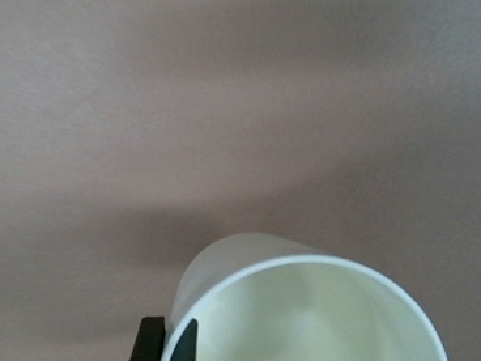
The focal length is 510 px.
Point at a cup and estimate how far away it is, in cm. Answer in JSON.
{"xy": [289, 314], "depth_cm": 21.5}
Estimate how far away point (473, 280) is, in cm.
25.2
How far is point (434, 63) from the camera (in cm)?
23.0
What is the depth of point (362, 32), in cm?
22.6
